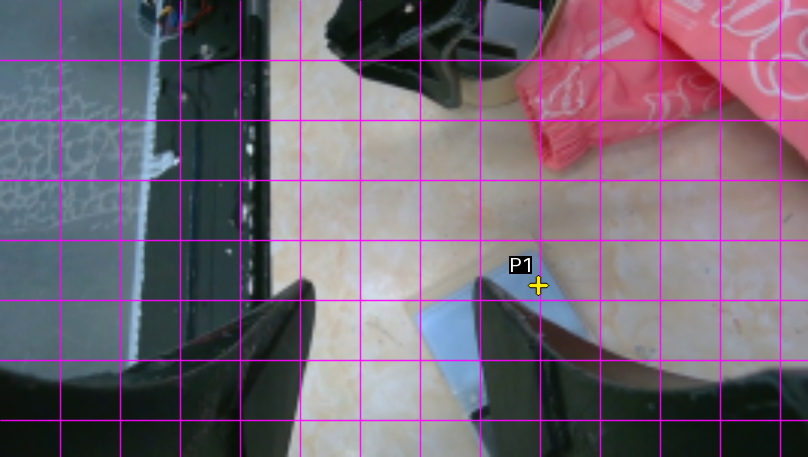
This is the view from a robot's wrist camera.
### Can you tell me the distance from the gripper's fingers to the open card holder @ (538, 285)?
15.3 cm

